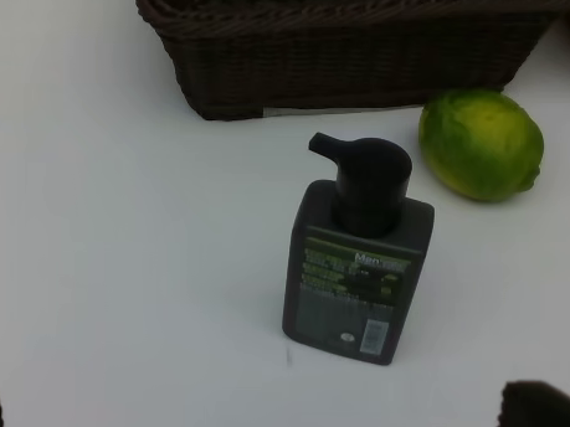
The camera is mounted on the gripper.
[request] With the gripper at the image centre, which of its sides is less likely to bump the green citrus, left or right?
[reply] Left
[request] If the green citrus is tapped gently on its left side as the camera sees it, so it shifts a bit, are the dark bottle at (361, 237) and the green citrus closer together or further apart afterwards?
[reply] Further apart
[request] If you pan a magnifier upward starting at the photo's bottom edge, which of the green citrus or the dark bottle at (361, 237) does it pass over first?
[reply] The dark bottle
